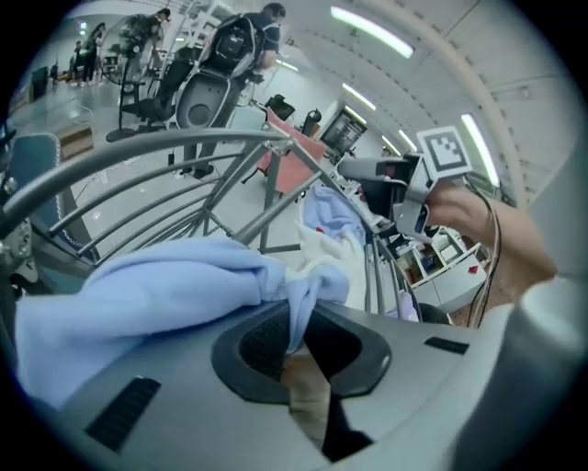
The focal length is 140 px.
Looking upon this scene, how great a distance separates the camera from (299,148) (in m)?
0.290

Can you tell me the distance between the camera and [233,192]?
53.93 inches

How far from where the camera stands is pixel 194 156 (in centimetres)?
112.3

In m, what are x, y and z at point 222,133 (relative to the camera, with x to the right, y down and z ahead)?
(-0.099, -0.135, 0.151)

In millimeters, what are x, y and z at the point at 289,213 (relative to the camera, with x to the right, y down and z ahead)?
(-79, -244, 1702)

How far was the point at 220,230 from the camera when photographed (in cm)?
103.2

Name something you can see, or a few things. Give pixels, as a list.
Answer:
- pale blue garment (174,284)

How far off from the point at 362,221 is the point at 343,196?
8.0cm

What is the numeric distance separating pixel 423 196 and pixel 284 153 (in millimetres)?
290

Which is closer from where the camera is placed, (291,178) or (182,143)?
(182,143)

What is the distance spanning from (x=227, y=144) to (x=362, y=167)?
2.429 m

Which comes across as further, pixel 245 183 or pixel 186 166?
pixel 245 183

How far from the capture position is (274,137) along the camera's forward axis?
0.267m

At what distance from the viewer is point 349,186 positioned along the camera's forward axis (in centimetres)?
269.9

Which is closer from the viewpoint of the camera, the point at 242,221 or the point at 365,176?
the point at 365,176

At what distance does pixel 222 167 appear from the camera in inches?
58.45

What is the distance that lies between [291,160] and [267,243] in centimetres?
77.0

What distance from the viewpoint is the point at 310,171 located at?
1.207 metres
